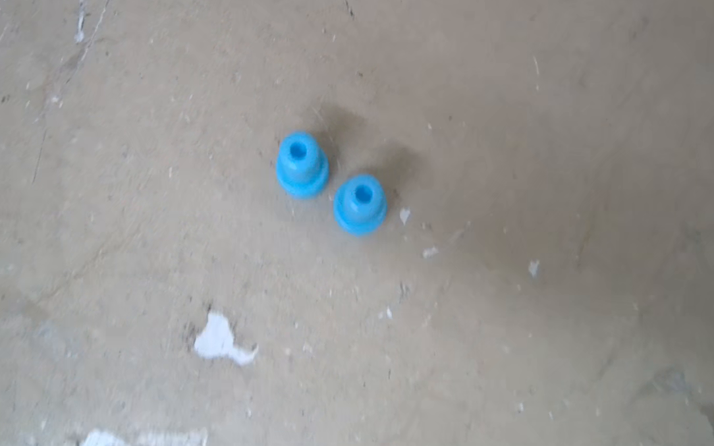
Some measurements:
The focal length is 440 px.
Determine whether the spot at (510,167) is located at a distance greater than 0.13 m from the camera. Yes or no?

yes

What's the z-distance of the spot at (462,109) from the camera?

24.5 cm

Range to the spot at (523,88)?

25.1 cm

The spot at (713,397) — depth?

23.4 cm

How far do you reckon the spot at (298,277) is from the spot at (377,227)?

4.6 cm

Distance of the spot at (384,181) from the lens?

23.5 cm

